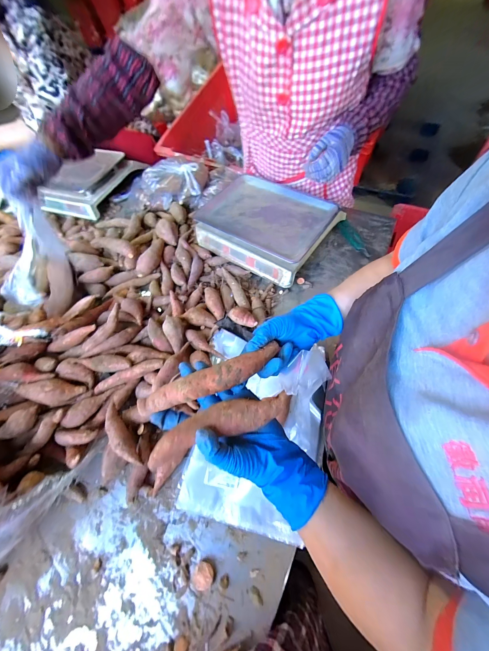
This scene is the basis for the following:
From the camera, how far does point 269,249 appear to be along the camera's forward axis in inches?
23.58

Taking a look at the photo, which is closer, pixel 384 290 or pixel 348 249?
pixel 384 290

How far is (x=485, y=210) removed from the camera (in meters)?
0.17

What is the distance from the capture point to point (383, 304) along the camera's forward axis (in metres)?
0.24

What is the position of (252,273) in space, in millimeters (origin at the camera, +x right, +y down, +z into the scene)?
(25, -149, 679)

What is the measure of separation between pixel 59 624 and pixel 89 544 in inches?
3.53

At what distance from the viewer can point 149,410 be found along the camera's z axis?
1.041 ft

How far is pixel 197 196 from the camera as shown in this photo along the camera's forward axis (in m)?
0.81

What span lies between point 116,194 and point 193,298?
2.089ft

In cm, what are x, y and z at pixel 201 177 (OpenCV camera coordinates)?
(-14.6, -52.4, 85.6)

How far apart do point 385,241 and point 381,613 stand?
0.74m

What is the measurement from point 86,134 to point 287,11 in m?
0.45

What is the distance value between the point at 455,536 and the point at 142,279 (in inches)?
29.26

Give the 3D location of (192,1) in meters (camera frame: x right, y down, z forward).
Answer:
(-0.102, -0.645, 0.463)

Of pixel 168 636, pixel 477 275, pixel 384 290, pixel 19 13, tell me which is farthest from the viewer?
pixel 19 13

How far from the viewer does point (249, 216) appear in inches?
26.86

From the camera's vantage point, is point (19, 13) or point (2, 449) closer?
point (2, 449)

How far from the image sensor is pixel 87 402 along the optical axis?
51.2cm

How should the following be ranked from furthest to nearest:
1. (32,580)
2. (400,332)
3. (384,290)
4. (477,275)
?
(32,580), (384,290), (400,332), (477,275)

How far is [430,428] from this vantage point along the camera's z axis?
17.2 cm

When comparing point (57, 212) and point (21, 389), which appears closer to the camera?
point (21, 389)

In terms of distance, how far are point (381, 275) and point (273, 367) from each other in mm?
219

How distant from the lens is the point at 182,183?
32.06 inches
